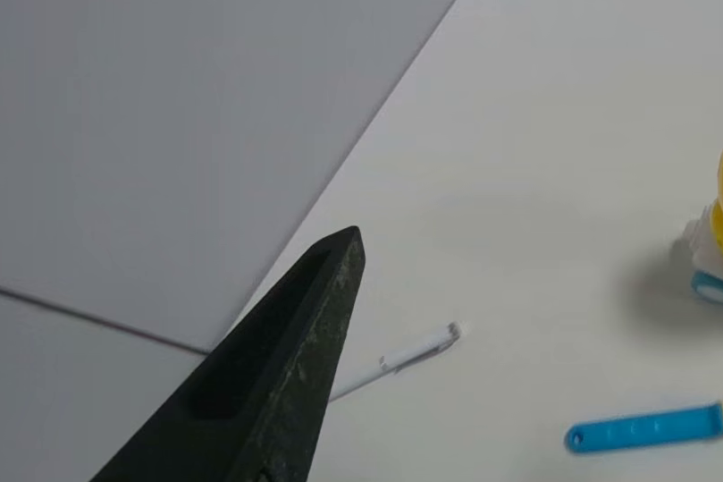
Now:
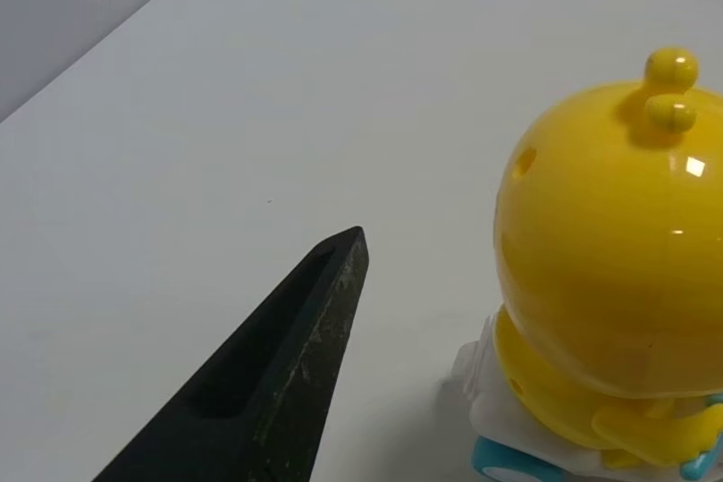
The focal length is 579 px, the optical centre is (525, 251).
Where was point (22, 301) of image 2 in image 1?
[433, 177]
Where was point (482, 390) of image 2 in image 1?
[700, 245]
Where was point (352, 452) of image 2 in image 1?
[620, 275]
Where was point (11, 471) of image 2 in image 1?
[446, 266]
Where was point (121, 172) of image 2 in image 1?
[471, 97]
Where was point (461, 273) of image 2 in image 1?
[688, 175]
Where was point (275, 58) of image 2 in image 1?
[560, 10]
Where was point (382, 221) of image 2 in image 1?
[637, 137]
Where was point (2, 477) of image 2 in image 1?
[443, 268]
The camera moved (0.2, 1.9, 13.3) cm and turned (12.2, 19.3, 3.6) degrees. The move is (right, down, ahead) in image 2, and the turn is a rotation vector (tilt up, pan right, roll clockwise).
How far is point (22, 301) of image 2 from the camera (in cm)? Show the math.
In image 1: (433, 177)
Lens distortion: small
With the camera's turn undone = (433, 177) rotated by (-12.2, -19.3, -3.6) degrees = (212, 314)
Shift in x = 212 - 22 = 190 px
Pixels from centre = 212 - 525 = -313 px
Depth = (focal length * move right - pixels from centre * move ahead) / shift = (579 * 0.2 - (-313) * 13.3) / 190 = (115.8 - (-4162.9)) / 190 = 4278.7 / 190 = 22.5 cm
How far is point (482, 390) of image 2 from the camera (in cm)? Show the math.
In image 1: (700, 245)
Lens distortion: small
With the camera's turn undone = (700, 245) rotated by (-12.2, -19.3, -3.6) degrees = (504, 364)
Shift in y = 364 - 390 = -26 px
Pixels from centre = 364 - 251 = 113 px
Depth = (focal length * move down - pixels from centre * move ahead) / shift = (579 * 1.9 - 113 * 13.3) / (-26) = (1100.1 - 1502.9) / (-26) = -402.8 / (-26) = 15.5 cm
